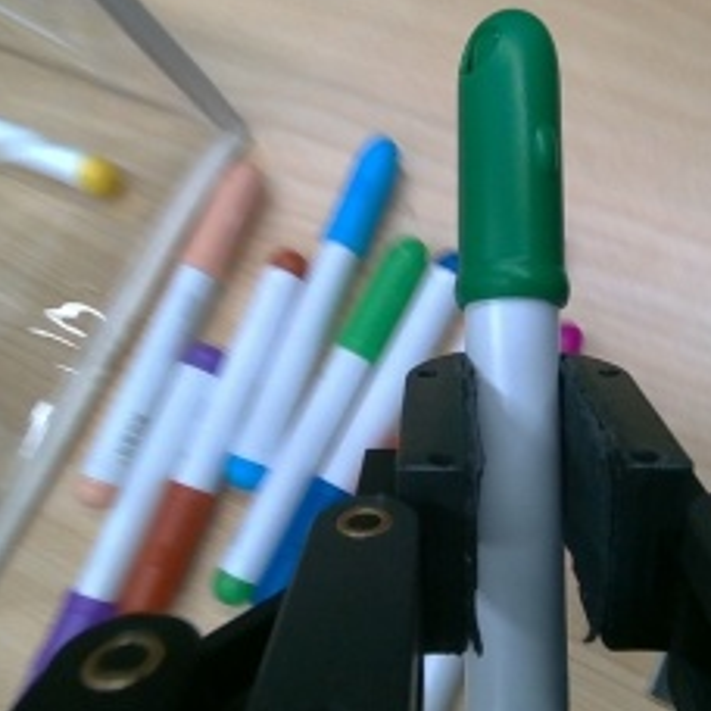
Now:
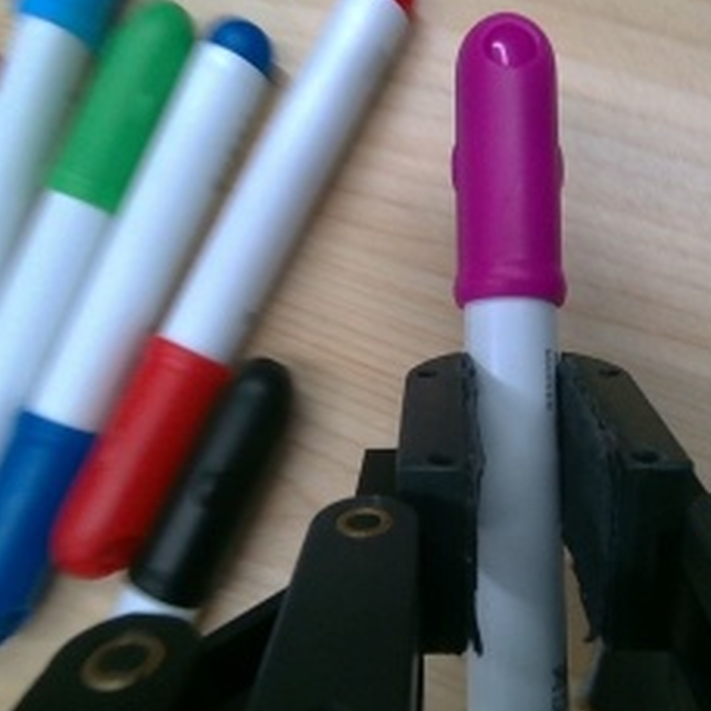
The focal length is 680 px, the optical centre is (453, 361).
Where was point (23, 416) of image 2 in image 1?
[315, 480]
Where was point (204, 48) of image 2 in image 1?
[433, 266]
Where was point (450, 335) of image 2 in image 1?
hidden
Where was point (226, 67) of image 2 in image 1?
[447, 278]
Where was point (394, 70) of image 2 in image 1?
hidden
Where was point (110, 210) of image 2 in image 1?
[372, 362]
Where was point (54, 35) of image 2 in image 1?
[344, 253]
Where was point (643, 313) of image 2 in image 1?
[695, 450]
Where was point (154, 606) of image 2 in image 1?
hidden
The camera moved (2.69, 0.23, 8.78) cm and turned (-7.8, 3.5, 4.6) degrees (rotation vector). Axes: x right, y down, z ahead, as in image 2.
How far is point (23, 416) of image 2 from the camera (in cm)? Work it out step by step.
Same point in image 1: (315, 480)
Lens distortion: small
Corrected for the turn = (315, 480) rotated by (7.8, -3.5, -4.6) degrees = (280, 400)
Parallax in x = 280 − 23 = 257 px
Pixels from centre = 280 − 453 = -173 px
Depth = (focal length × move right − pixels from centre × move ahead) ÷ parallax = (680 × 2.69 − (-173) × 8.78) ÷ 257 = (1829.2 − (-1518.94)) ÷ 257 = 3348.14 ÷ 257 = 13.0 cm
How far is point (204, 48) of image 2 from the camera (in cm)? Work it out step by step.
Same point in image 1: (433, 266)
Lens distortion: small
Corrected for the turn = (433, 266) rotated by (7.8, -3.5, -4.6) degrees = (378, 172)
Parallax in x = 378 − 204 = 174 px
Pixels from centre = 378 − 453 = -75 px
Depth = (focal length × move right − pixels from centre × move ahead) ÷ parallax = (680 × 2.69 − (-75) × 8.78) ÷ 174 = (1829.2 − (-658.5)) ÷ 174 = 2487.7 ÷ 174 = 14.3 cm
